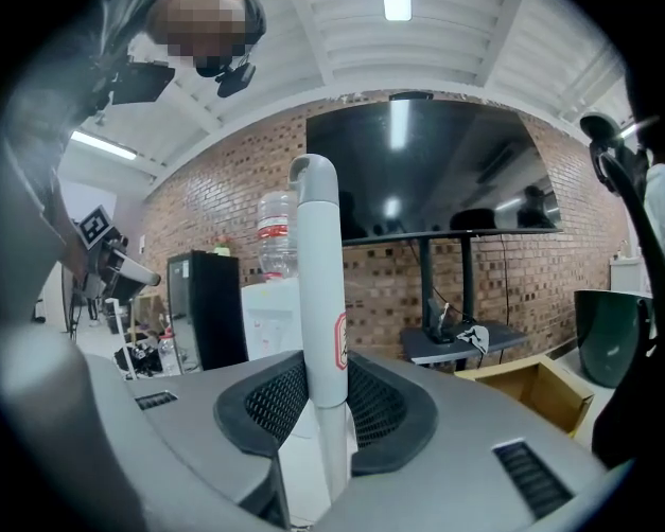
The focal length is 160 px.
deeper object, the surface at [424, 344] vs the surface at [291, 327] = surface at [291, 327]
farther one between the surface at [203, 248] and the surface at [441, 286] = surface at [203, 248]
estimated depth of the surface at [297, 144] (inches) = 44.8
